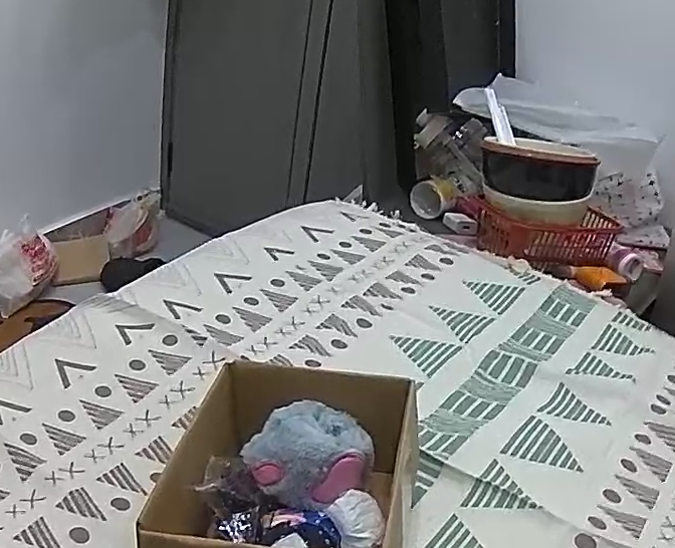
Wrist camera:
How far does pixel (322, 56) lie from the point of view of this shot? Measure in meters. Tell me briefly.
Its depth is about 1.619 m.
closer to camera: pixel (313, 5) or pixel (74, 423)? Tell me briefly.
Pixel (74, 423), I think.
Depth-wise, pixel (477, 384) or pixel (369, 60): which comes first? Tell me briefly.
Going with pixel (477, 384).
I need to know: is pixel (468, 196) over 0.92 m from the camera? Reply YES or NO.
YES
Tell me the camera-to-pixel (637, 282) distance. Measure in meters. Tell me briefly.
Roughly 1.023 m from the viewpoint.
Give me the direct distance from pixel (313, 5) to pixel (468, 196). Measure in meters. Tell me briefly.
Somewhere around 0.690 m.
